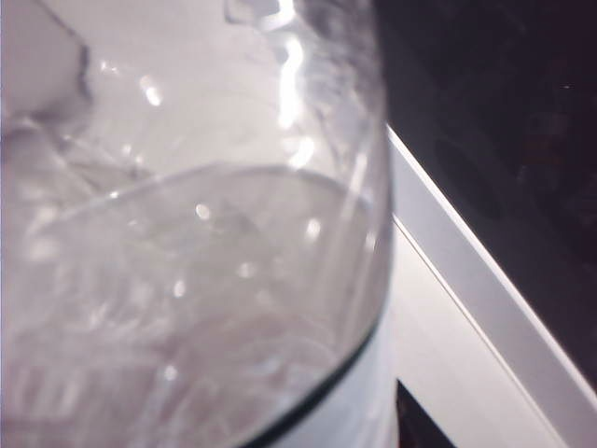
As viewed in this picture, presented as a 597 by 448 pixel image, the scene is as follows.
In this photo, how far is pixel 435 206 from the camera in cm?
46.8

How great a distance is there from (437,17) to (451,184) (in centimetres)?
17.5

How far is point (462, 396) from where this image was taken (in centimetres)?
37.6

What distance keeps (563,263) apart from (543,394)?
144mm

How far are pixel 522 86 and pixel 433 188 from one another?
131 mm

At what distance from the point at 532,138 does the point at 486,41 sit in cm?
10.7

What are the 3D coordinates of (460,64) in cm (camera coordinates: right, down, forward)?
(16.2, -16.4, 44.2)

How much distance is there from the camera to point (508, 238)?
0.46 metres

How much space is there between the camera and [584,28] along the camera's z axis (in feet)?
1.27

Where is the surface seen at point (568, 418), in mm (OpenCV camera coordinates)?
(281, 208, 451)

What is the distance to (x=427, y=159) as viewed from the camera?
18.88 inches

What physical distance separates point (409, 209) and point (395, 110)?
0.11m

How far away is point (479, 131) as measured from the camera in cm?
44.7

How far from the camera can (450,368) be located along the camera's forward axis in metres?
0.39

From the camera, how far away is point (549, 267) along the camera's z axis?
447 millimetres

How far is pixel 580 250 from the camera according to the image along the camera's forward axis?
42.9cm

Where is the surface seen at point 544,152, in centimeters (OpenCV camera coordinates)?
(23.9, -7.0, 42.4)

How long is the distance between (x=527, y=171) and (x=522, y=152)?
2.0 centimetres
